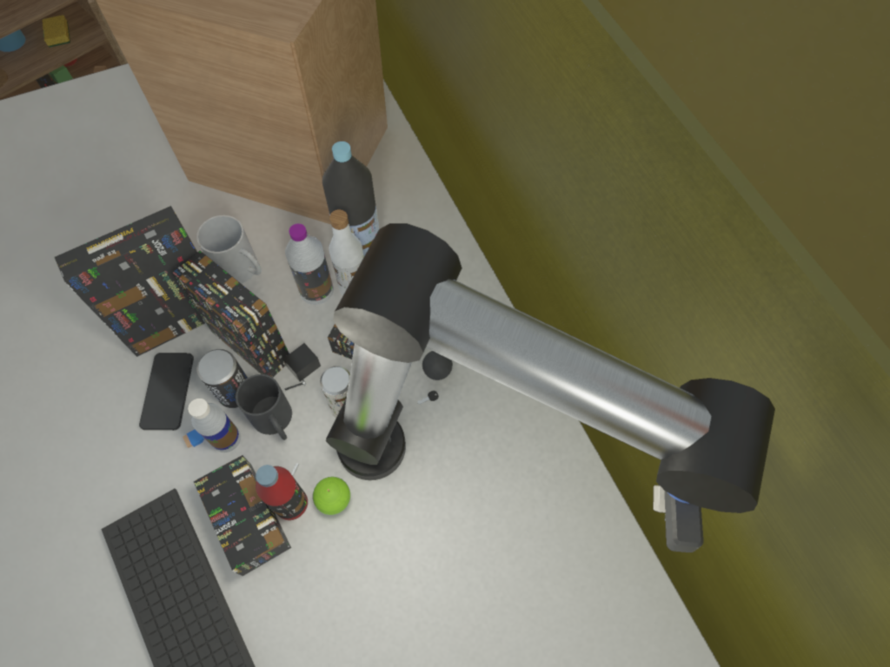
Question: please estimate depth for the surface at (3, 341)
[inches]
Answer: 50.6

Question: please estimate depth for the can at (222, 375)
[inches]
Answer: 44.3

Question: please estimate depth for the box at (241, 516)
[inches]
Answer: 42.4

Question: please estimate depth for the mug at (225, 238)
[inches]
Answer: 52.9

